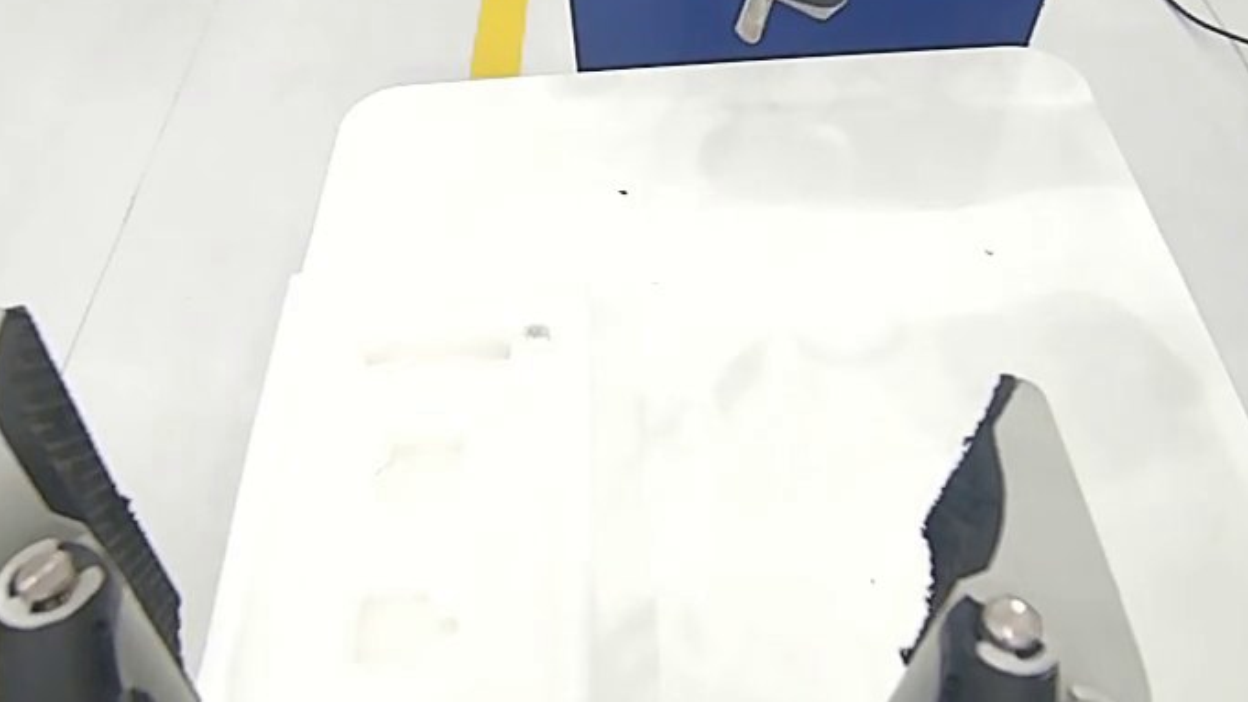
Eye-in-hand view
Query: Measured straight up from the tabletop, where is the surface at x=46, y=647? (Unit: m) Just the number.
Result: 0.400
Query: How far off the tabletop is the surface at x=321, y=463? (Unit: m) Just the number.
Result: 0.032
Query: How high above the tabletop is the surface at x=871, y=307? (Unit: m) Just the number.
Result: 0.000
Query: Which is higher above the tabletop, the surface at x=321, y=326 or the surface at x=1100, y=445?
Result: surface at x=321, y=326
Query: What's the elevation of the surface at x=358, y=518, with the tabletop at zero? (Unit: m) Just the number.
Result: 0.029
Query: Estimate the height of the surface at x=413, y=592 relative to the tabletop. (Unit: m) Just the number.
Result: 0.027
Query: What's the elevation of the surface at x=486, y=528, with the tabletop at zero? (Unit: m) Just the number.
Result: 0.030
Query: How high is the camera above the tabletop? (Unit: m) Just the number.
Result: 0.469
